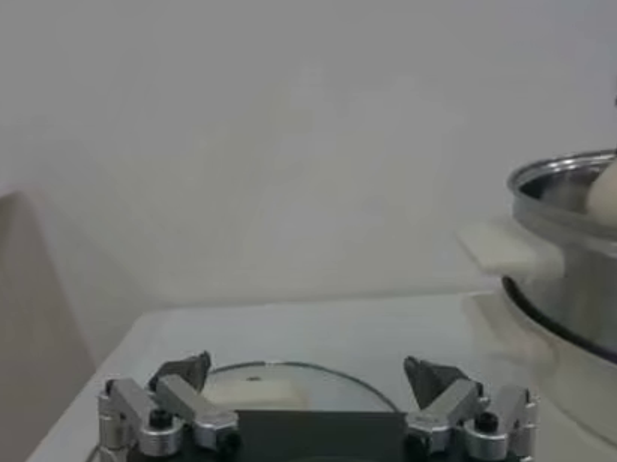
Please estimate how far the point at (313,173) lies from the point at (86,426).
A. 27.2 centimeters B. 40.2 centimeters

B. 40.2 centimeters

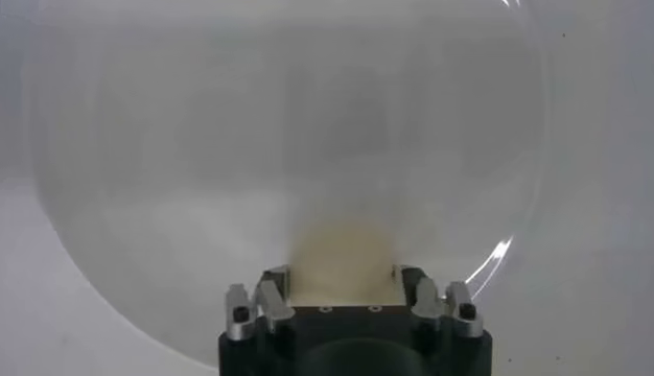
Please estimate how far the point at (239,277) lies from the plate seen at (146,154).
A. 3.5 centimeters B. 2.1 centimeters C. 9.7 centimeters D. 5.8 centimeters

C. 9.7 centimeters

